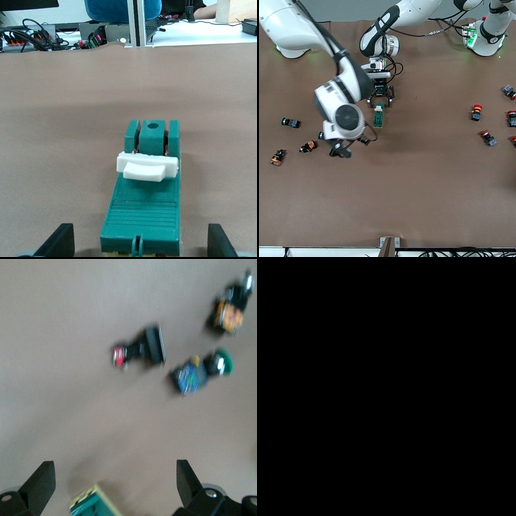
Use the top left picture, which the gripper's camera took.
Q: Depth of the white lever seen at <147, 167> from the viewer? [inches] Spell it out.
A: six inches
